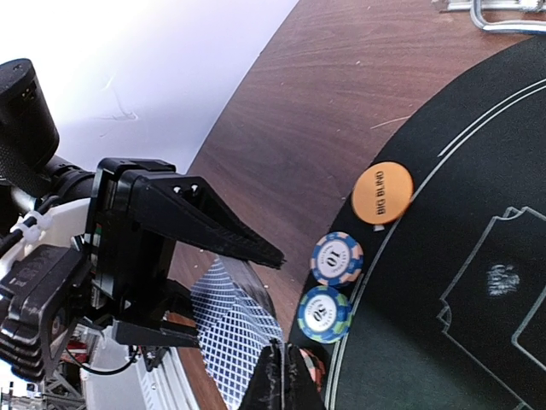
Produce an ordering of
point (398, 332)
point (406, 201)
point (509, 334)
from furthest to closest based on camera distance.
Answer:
point (406, 201), point (398, 332), point (509, 334)

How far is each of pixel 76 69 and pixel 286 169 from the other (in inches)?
17.33

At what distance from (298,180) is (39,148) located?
222 mm

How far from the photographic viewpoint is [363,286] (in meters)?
0.186

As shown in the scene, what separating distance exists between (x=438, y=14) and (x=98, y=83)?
21.29 inches

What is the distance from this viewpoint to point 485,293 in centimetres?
12.6

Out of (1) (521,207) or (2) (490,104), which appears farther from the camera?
(2) (490,104)

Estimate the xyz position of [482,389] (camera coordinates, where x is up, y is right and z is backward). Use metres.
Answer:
(-0.099, 0.109, -0.104)

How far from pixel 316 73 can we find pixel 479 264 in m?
0.288

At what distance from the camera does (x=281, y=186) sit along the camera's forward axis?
0.297 m

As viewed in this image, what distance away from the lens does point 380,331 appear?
0.536 ft

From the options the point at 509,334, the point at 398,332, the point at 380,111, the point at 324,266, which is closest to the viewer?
the point at 509,334

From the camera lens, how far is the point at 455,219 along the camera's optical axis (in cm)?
15.6

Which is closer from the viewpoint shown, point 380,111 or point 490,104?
point 490,104

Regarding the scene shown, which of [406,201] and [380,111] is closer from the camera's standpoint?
[406,201]

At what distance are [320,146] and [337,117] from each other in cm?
3.5

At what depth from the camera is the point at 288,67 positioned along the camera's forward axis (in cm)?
38.9

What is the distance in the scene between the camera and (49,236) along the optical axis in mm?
101

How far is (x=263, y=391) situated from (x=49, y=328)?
69mm

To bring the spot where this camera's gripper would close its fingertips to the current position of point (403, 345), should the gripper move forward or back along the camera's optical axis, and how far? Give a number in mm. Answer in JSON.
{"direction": "forward", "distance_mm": 57}

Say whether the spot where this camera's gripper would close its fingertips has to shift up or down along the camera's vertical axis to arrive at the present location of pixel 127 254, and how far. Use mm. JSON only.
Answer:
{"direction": "up", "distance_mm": 27}

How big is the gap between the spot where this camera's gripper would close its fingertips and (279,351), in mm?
8

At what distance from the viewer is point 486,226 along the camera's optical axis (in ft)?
0.456

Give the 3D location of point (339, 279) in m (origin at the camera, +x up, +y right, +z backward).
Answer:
(-0.053, 0.042, -0.191)

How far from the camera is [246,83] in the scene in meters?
0.477

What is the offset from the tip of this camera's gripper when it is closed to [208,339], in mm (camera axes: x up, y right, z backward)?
(-12, -35, -36)

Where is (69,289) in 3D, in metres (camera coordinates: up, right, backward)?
(-0.031, -0.074, -0.082)
